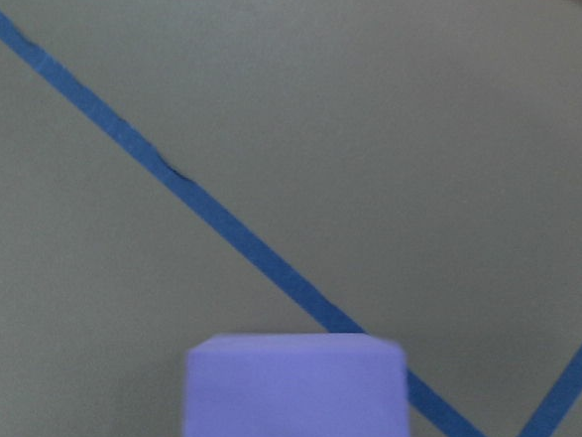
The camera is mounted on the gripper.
Measure the surface at [488, 276] to the surface at [552, 321], straight line. Give it in centimeters. Just the number. -> 3.2
I'm wondering how far the surface at [273, 109] is from the surface at [448, 383]. Give it in centimeters. Just the number. -> 14.1
Along the viewing direction, how far away is the surface at [448, 383] (centimeters)? Just the number. -> 19.3
